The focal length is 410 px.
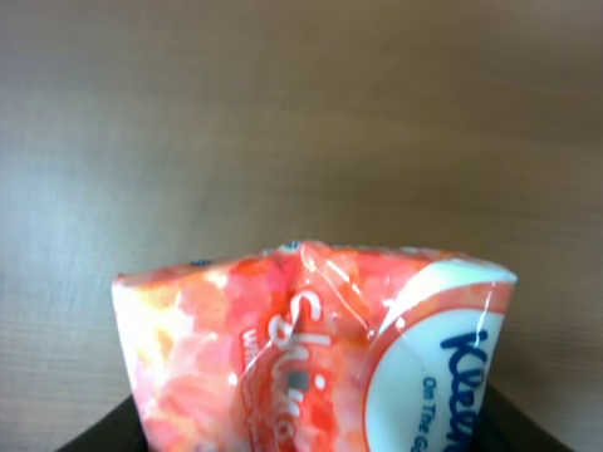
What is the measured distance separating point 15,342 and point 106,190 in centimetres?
6.9

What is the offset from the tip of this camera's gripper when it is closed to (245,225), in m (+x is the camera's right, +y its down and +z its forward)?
(-0.027, -0.034, 0.082)

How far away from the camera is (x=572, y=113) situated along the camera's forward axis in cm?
19.6

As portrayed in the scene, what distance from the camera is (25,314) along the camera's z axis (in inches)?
6.50

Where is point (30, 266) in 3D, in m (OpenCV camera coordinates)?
(-0.110, 0.017, 0.170)

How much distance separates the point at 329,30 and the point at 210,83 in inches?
2.56

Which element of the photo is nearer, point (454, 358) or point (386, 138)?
point (454, 358)

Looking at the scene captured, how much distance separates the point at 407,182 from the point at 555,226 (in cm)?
7.2

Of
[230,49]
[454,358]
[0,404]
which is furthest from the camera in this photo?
[230,49]

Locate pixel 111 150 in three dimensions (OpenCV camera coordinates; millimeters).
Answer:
(-84, -33, 183)

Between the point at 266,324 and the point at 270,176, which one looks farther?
the point at 270,176

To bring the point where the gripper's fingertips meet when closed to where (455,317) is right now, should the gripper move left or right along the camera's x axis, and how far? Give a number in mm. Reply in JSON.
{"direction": "right", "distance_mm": 20}

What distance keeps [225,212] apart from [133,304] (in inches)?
4.60

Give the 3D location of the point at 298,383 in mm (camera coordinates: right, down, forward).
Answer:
(0, 24, 63)

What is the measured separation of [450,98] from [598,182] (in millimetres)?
82

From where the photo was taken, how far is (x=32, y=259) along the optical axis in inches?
6.71

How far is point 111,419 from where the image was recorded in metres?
0.064

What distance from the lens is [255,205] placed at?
17.9 centimetres

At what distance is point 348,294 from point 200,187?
0.432 feet

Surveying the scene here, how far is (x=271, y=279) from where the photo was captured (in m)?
0.062

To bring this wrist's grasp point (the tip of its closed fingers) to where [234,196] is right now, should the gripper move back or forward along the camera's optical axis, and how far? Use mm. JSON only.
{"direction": "forward", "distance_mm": 85}

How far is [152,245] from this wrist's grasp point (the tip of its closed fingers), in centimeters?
10.5

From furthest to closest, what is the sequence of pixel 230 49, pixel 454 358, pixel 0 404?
pixel 230 49, pixel 0 404, pixel 454 358

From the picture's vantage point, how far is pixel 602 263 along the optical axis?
179 millimetres

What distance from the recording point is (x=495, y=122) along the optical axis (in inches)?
7.62

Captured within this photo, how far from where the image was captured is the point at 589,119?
0.196 metres

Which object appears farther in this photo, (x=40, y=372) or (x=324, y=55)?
(x=324, y=55)
